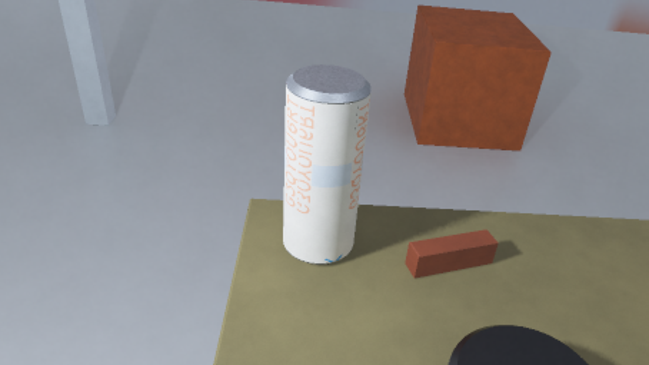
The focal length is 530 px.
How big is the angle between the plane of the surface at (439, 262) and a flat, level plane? About 90 deg.
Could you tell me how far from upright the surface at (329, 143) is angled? About 0 deg.
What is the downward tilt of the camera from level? About 33 deg.
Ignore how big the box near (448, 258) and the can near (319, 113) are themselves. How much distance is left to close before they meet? About 4.1 cm.
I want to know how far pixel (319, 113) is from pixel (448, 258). About 14.6 cm.
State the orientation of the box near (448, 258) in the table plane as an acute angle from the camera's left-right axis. About 17 deg.
